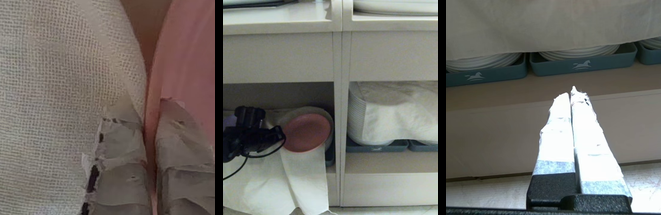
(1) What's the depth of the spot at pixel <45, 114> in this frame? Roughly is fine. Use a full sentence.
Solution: As far as I can tell, the spot at pixel <45, 114> is 0.12 m from the camera.
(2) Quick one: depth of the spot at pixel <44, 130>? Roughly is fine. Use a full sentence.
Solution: Looking through the camera, the spot at pixel <44, 130> is about 0.12 m away.
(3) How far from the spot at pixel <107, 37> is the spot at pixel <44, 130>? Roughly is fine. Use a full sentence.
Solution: The Euclidean distance from the spot at pixel <44, 130> to the spot at pixel <107, 37> measures 0.03 m.
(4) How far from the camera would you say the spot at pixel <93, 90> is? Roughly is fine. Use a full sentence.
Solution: Looking through the camera, the spot at pixel <93, 90> is about 0.12 m away.
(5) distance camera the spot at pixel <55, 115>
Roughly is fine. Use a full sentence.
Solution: The depth at the spot at pixel <55, 115> is 0.12 m.
